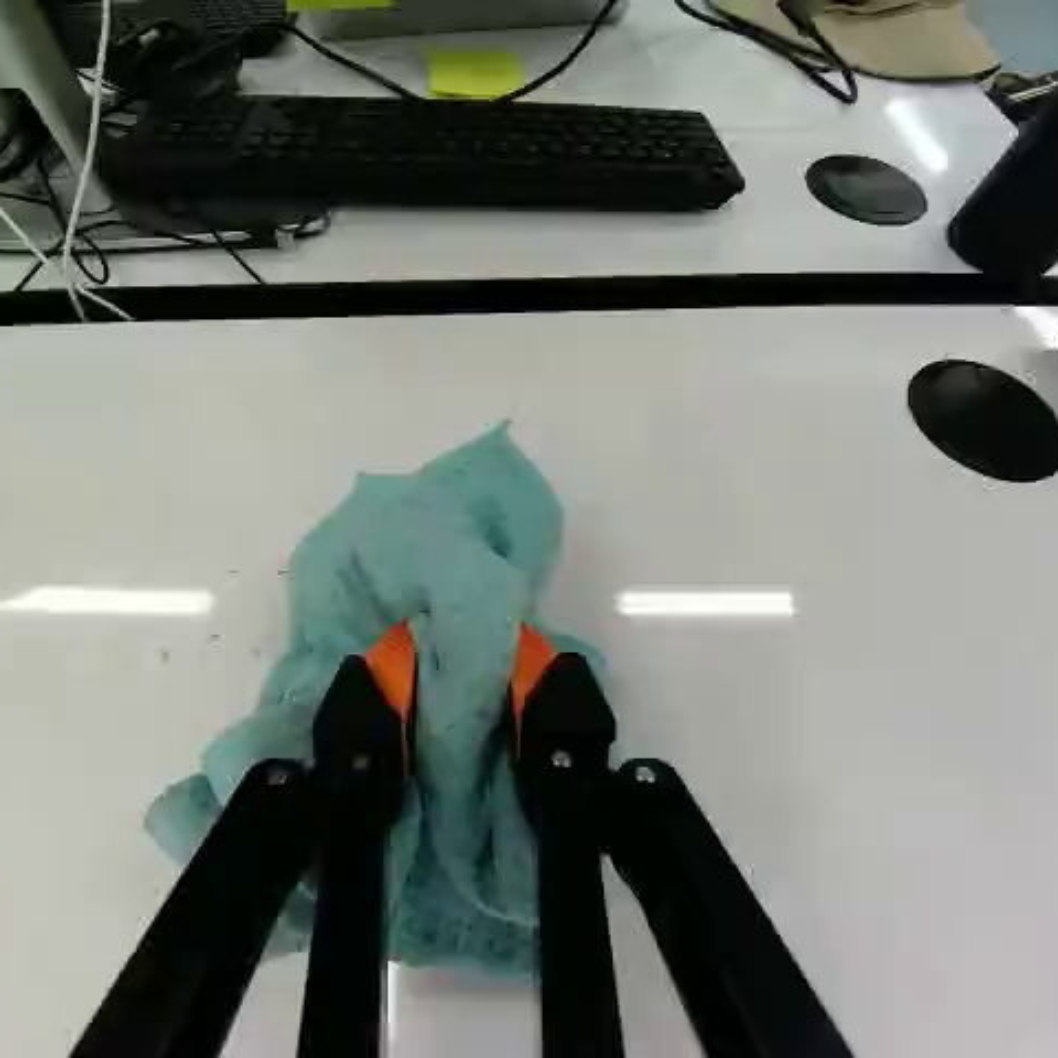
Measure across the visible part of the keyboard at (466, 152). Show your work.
Real size ≈ 43.0 cm
Opposite edges: (111, 146), (730, 158)
Size in the image = √((730 - 111)² + (158 - 146)²) = 619 px
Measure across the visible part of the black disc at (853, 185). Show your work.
Real size ≈ 8.9 cm
Opposite edges: (808, 170), (925, 209)
Size in the image = √((925 - 808)² + (209 - 170)²) = 123 px
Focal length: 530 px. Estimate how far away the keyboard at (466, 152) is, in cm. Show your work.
Depth = focal length · real size / size in the image = 530 · 43.0 / 619 = 36.8 cm
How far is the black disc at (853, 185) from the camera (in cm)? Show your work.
Depth = focal length · real size / size in the image = 530 · 8.9 / 123 = 38.3 cm
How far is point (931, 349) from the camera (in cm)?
32.2
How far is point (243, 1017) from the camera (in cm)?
17.8
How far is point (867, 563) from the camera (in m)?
0.26
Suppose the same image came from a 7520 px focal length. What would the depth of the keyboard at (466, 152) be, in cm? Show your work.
Depth = focal length · real size / size in the image = 7520 · 43.0 / 619 = 522.4 cm
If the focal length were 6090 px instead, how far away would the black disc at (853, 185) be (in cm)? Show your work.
Depth = focal length · real size / size in the image = 6090 · 8.9 / 123 = 440.7 cm
